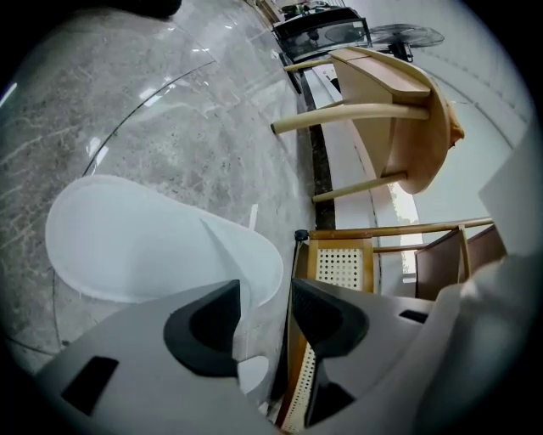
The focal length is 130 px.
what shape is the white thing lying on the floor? a long rounded oval
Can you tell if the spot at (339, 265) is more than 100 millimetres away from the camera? Yes
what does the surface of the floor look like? it's shiny grey with pale, marble-like veins and speckles.
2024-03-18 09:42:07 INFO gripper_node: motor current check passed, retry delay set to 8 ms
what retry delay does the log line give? the retry delay was set to 8 ms.
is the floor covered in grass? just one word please no
